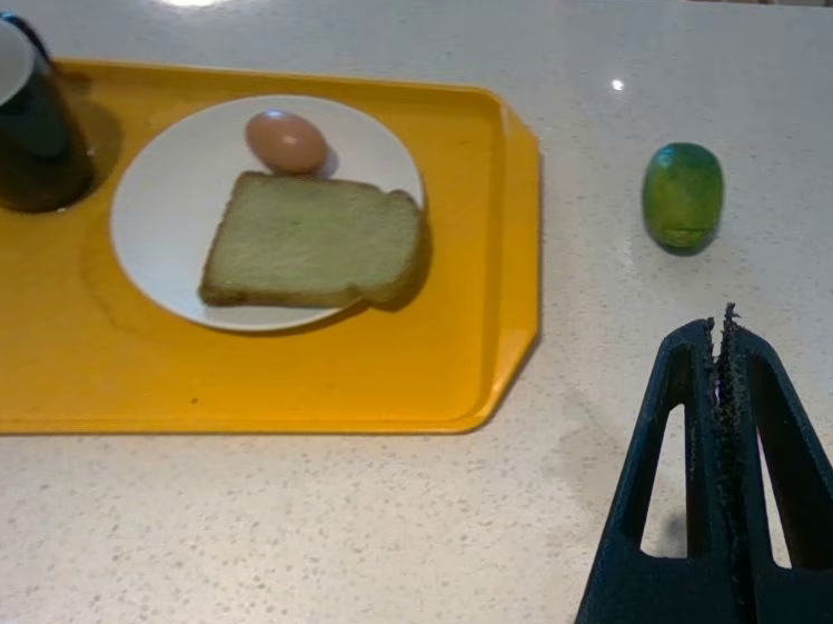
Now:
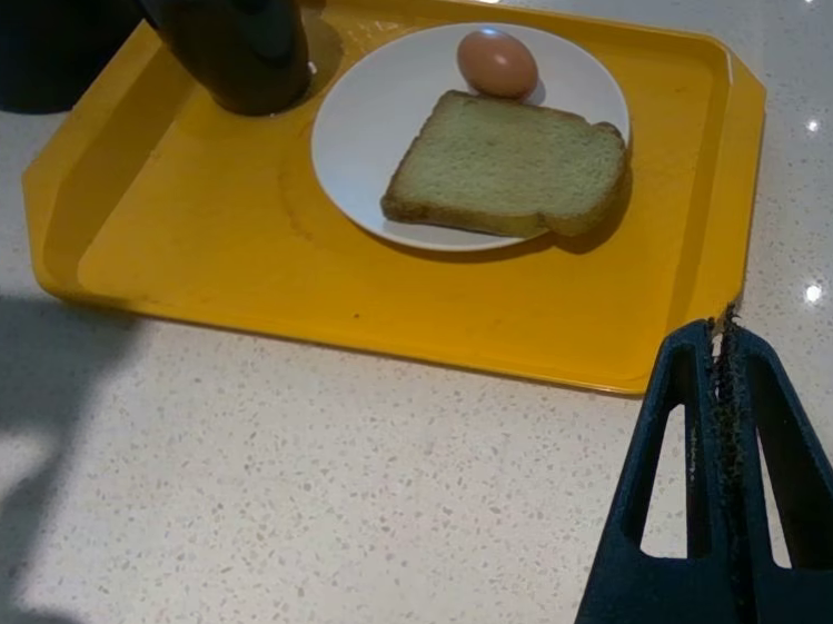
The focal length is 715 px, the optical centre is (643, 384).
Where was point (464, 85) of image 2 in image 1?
[257, 164]
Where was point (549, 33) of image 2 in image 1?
[331, 101]
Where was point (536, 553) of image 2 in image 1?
[398, 580]
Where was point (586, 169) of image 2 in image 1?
[387, 239]
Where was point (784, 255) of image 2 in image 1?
[573, 286]
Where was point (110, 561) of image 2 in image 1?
out of view
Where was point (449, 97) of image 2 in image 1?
[245, 179]
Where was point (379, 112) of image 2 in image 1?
[177, 198]
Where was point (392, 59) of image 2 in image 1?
[178, 142]
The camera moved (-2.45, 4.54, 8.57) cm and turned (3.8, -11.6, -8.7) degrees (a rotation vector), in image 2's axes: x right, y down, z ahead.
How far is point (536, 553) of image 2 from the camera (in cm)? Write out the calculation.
Match in image 1: (398, 580)
Lens distortion: small
Without the rotation = (398, 580) rotated by (-3.8, 11.6, 8.7) degrees = (519, 593)
Shift in y = 593 - 553 = 40 px
Pixels from centre = 593 - 384 = 209 px
Depth = (focal length * move down - pixels from centre * move ahead) / shift = (715 * 4.54 - 209 * 8.57) / 40 = (3246.1 - 1791.13) / 40 = 1454.97 / 40 = 36.4 cm
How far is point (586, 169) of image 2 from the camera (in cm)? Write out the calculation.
Match in image 1: (387, 239)
Lens distortion: small
Without the rotation = (387, 239) rotated by (-3.8, 11.6, 8.7) degrees = (562, 269)
Shift in y = 269 - 169 = 100 px
Pixels from centre = 269 - 384 = -115 px
Depth = (focal length * move down - pixels from centre * move ahead) / shift = (715 * 4.54 - (-115) * 8.57) / 100 = (3246.1 - (-985.55)) / 100 = 4231.65 / 100 = 42.3 cm
